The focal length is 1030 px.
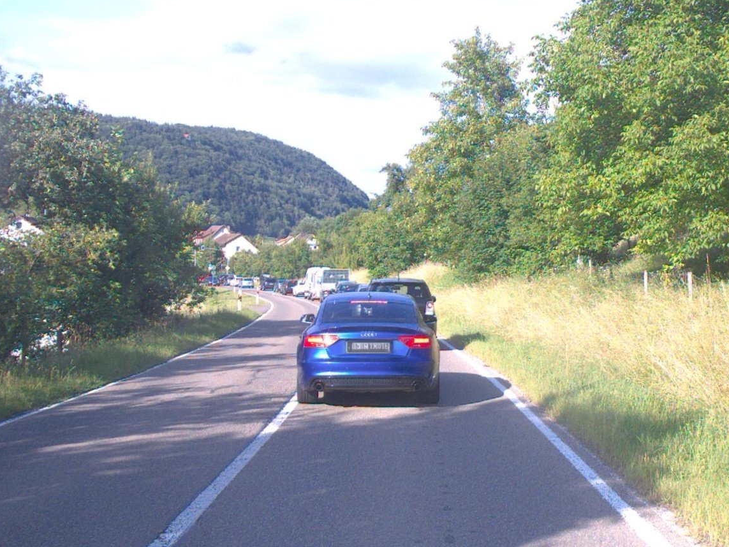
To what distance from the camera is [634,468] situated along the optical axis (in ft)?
26.7

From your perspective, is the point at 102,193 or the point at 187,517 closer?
the point at 187,517

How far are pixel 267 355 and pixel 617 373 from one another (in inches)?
369

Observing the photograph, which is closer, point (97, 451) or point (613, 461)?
point (613, 461)

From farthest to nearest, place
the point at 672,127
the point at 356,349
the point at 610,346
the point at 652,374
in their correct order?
the point at 672,127
the point at 610,346
the point at 652,374
the point at 356,349

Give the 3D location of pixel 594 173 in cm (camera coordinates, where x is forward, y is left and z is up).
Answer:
(2638, -596, 249)

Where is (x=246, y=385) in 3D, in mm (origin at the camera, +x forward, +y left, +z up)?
(15818, 1771, -1608)

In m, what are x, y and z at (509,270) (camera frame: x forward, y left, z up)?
(49.82, -7.05, 0.13)

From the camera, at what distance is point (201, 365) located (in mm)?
19613

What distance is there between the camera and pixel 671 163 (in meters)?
22.8

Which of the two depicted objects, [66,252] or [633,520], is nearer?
[633,520]

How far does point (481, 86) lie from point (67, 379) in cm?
4503

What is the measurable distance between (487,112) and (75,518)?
52.7 meters

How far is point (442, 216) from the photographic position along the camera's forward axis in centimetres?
5739

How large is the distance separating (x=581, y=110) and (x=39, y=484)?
19.0 m

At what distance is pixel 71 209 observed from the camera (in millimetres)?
25015

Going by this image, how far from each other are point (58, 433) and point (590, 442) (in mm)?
5441

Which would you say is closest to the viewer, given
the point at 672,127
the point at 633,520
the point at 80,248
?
the point at 633,520

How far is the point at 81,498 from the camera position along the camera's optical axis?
24.8 ft

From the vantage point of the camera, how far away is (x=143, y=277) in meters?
26.1

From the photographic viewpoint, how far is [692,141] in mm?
21911

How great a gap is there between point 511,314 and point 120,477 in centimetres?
2263

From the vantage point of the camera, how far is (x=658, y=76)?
75.9 ft
